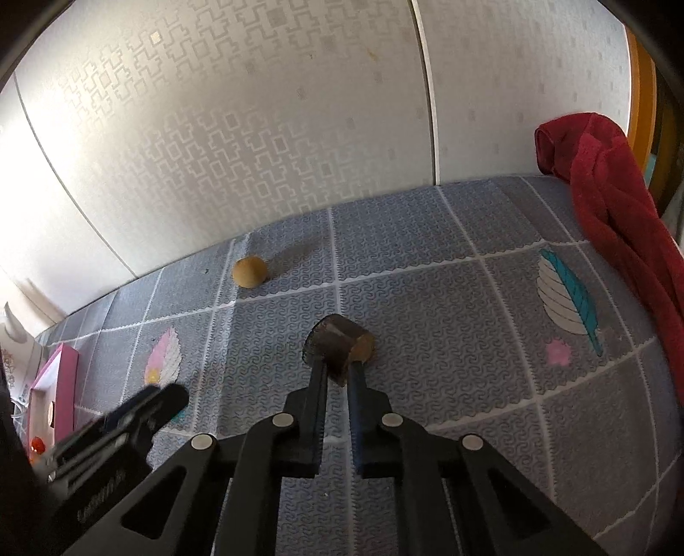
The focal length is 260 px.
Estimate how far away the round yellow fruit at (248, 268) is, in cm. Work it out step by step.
Real size ≈ 2.5 cm
Edges: (245, 257), (254, 287)
Size in pixels = √((254 − 245)² + (287 − 257)²) = 31 px
Distance = focal length × real size / size in pixels = 260 × 2.5 / 31 = 21.0 cm
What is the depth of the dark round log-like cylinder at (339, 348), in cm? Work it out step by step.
Real size ≈ 2.9 cm
Edges: (311, 331), (359, 361)
Size in pixels = √((359 − 311)² + (361 − 331)²) = 57 px
Distance = focal length × real size / size in pixels = 260 × 2.9 / 57 = 13.2 cm
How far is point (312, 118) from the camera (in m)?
0.182
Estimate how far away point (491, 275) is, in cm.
15.9
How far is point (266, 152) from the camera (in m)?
0.202
